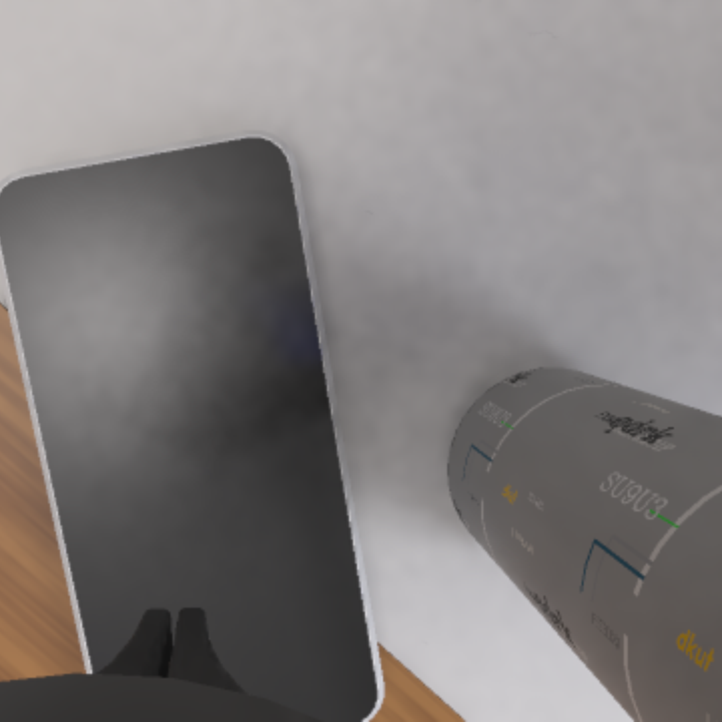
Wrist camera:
the can left or right of hand: Right.
lateral correction for the surface at (x=23, y=353): Left.
the surface at (x=283, y=309) left/right from fingers: Right 2 cm.
the phone distance from fingertips: 9 cm.
camera range to the can: 11 cm.
TCP approach distance the surface at (x=283, y=309): 9 cm.
